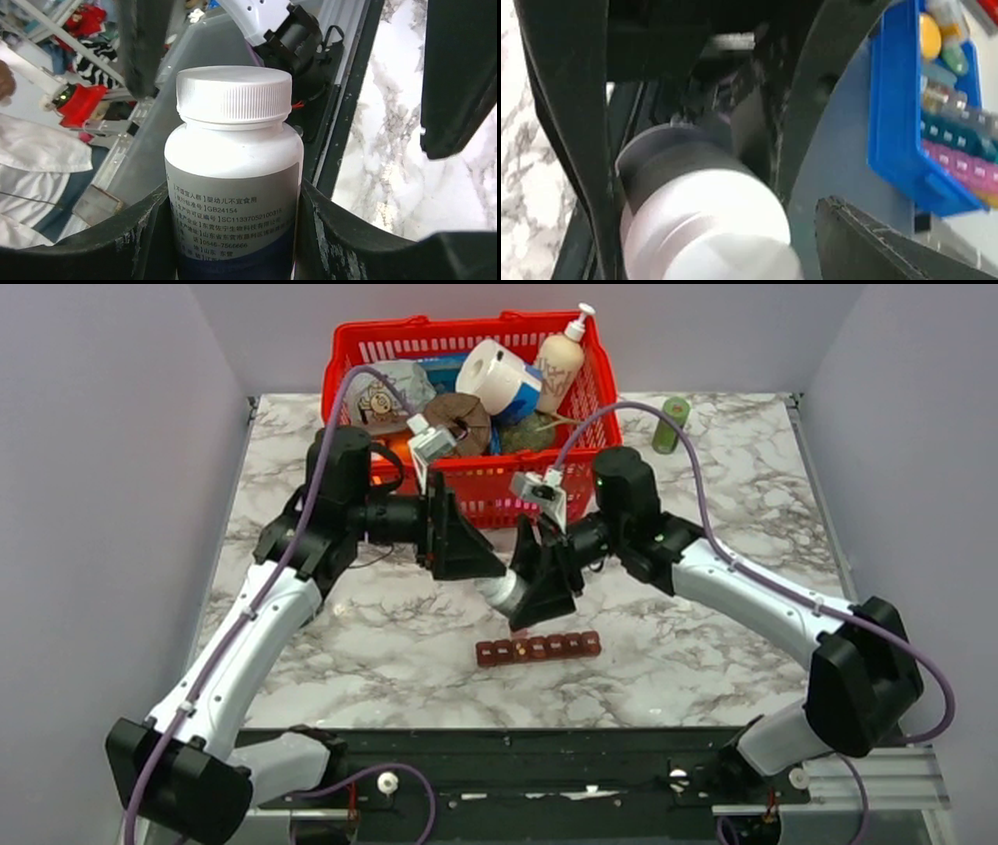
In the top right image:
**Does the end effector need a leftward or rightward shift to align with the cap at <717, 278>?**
Right

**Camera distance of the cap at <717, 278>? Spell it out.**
Fourteen centimetres

